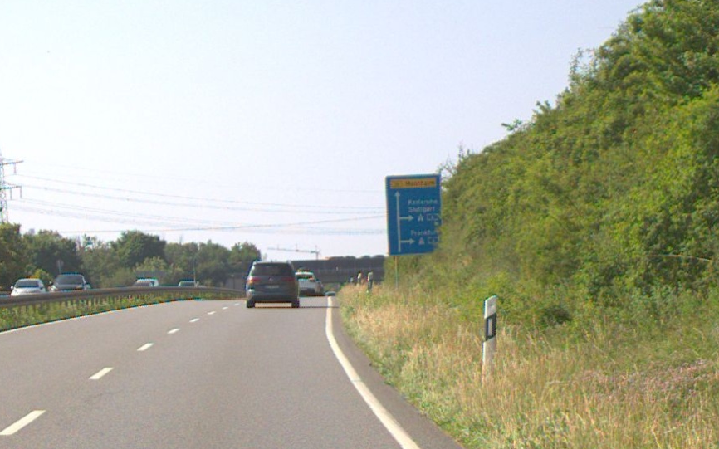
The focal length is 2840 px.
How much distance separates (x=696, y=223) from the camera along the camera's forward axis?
37354mm

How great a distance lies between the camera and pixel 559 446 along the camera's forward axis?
19492 mm

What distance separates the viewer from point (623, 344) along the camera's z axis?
35899 millimetres

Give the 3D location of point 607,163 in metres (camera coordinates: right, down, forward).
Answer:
(4.96, -1.20, 57.35)

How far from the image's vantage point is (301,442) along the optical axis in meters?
24.4

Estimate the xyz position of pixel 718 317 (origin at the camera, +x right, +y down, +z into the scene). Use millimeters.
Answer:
(4469, 1153, 35681)

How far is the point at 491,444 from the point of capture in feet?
77.7

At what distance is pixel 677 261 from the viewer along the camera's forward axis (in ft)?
123

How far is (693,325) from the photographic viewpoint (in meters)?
35.3

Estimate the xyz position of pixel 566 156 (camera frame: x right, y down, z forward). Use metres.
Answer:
(4.71, -1.53, 65.14)

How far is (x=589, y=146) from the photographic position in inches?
2507

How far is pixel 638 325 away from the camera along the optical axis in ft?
126
